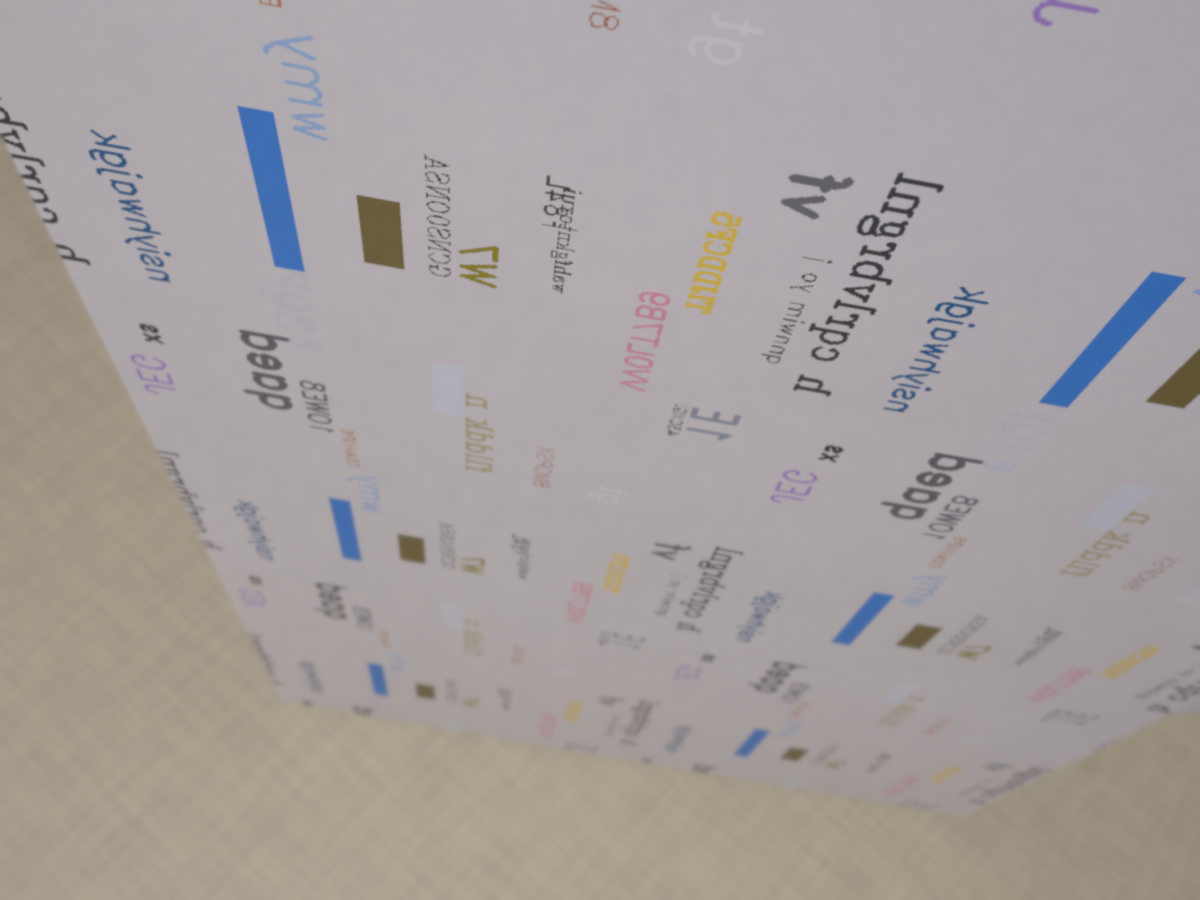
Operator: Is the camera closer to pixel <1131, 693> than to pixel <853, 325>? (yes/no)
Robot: No
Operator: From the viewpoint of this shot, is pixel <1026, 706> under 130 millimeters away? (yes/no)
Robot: No
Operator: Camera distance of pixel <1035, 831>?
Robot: 343 millimeters
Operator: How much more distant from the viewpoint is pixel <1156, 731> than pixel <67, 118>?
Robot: 231 millimeters
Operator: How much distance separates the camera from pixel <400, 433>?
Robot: 182 millimeters
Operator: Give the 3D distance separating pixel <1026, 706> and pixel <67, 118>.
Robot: 209 millimeters
